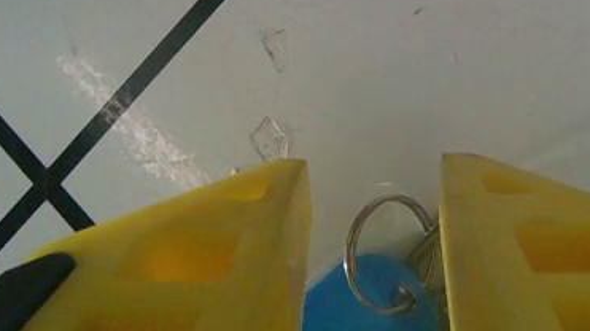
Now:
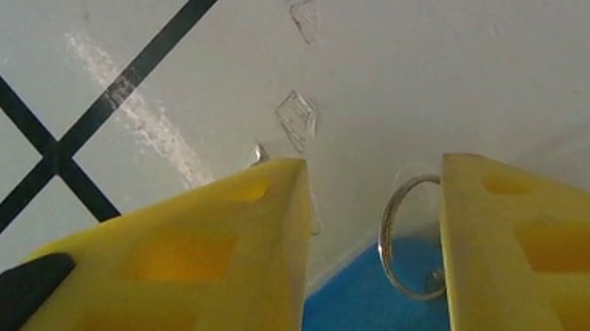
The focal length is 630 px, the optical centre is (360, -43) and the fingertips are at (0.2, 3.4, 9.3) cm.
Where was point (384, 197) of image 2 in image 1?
[349, 217]
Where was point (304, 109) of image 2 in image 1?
[277, 133]
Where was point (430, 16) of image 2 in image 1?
[393, 44]
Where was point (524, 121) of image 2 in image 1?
[480, 142]
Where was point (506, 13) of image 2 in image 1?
[464, 40]
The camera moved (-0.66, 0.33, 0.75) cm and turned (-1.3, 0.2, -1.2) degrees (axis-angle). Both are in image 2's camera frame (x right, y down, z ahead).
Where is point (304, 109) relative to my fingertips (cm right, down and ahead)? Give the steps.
Same point in image 1: (277, 133)
Lens distortion: small
Corrected for the turn = (277, 133) rotated by (1.3, -0.2, 1.2) degrees = (272, 116)
Shift in x = 272 - 304 = -32 px
Pixels from centre = 272 - 360 = -88 px
Depth = (focal length * move right - pixels from centre * move ahead) / shift = (630 * (-0.66) - (-88) * 0.75) / (-32) = (-415.8 - (-66)) / (-32) = -349.8 / (-32) = 10.9 cm
Right of the camera = (x - centre x) * depth / focal length = (304 - 360) * 10.9 / 630 = -1.0 cm
Down from the camera = (y - centre y) * depth / focal length = (109 - (-43)) * 10.9 / 630 = 2.6 cm
Offset = (right, down, depth) - fingertips = (-1.0, 2.6, 10.9) - (0.2, 3.4, 9.3) = (-1.2, -0.8, 1.6) cm
Would the fingertips close on that exact spot? no
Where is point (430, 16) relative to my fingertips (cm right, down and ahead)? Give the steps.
Same point in image 1: (393, 44)
Lens distortion: small
Corrected for the turn = (393, 44) rotated by (1.3, -0.2, 1.2) degrees = (389, 30)
Shift in x = 389 - 430 = -41 px
Pixels from centre = 389 - 360 = 29 px
Depth = (focal length * move right - pixels from centre * move ahead) / shift = (630 * (-0.66) - 29 * 0.75) / (-41) = (-415.8 - 21.75) / (-41) = -437.55 / (-41) = 10.7 cm
Right of the camera = (x - centre x) * depth / focal length = (430 - 360) * 10.7 / 630 = 1.2 cm
Down from the camera = (y - centre y) * depth / focal length = (16 - (-43)) * 10.7 / 630 = 1.0 cm
Offset = (right, down, depth) - fingertips = (1.2, 1.0, 10.7) - (0.2, 3.4, 9.3) = (1.0, -2.4, 1.4) cm
Would the fingertips close on that exact spot? no
